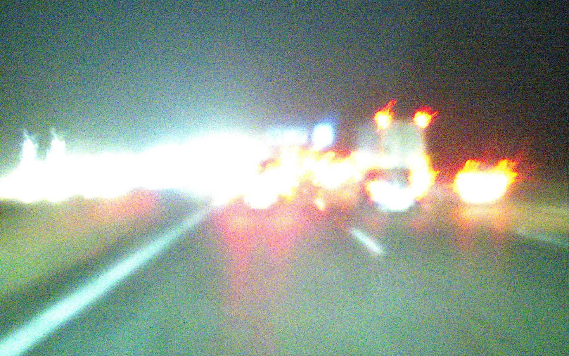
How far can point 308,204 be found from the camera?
28.8 meters

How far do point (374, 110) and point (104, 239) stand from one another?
40092 millimetres

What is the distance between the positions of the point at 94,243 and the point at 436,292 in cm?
733

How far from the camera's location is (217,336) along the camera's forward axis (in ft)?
29.3

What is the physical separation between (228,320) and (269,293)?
2.43 metres

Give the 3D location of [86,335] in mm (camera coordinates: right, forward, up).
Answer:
(-1719, 8901, -1406)

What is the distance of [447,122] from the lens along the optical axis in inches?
2231

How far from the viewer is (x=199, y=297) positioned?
1144 cm

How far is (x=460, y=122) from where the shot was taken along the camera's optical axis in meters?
56.5

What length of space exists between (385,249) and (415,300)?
6.54 metres

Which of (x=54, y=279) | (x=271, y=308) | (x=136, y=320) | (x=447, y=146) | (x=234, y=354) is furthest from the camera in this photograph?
(x=447, y=146)

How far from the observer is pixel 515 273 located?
45.3 ft

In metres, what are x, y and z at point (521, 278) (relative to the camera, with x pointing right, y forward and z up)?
(3.17, 13.48, -1.37)

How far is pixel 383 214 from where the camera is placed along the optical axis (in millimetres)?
27628

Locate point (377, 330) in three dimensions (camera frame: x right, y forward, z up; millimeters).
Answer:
(865, 9239, -1411)

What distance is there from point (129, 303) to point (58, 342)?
2303 mm

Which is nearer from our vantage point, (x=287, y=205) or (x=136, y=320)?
(x=136, y=320)

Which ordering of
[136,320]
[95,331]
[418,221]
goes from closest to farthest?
[95,331] → [136,320] → [418,221]

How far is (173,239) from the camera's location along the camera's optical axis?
19664 mm

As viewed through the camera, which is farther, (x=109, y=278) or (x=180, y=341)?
(x=109, y=278)

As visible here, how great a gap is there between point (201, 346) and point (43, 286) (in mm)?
4626

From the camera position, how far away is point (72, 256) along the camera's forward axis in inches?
587

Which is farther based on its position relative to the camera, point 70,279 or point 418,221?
point 418,221
